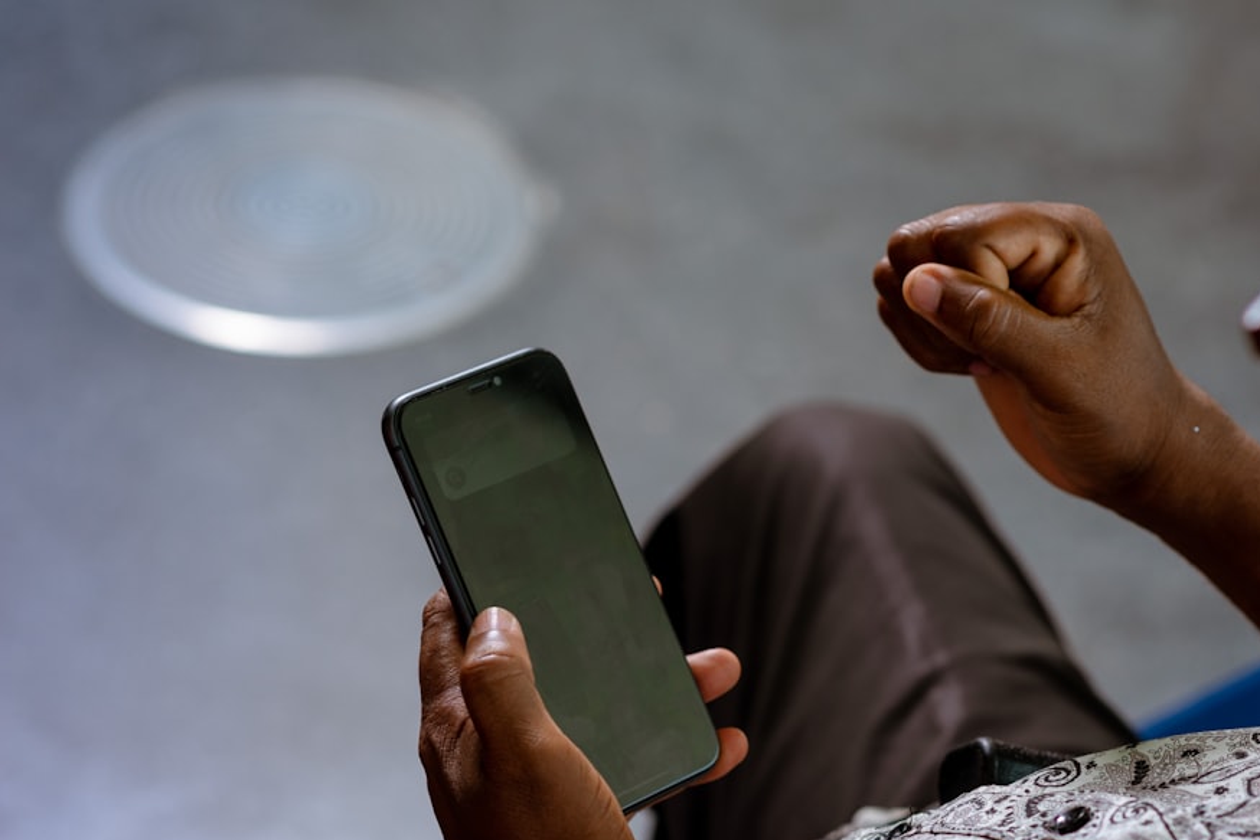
I'm wondering whether the smartphone is less wide than 0.077 meters. Answer in JSON. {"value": true}
Quick question, how long is the smartphone (meters)? Roughly is fine. Answer in JSON. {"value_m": 0.14}
